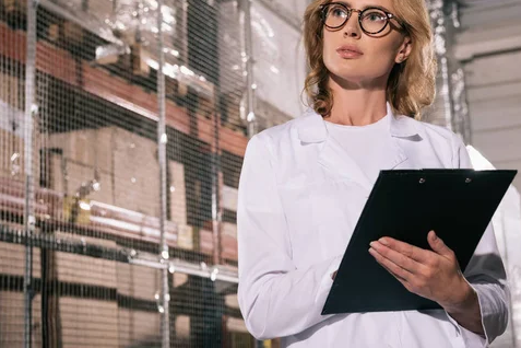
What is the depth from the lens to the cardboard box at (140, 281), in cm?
432.0
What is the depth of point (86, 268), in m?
3.891
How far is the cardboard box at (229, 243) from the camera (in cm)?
503.1
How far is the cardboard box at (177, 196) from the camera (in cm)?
469.9
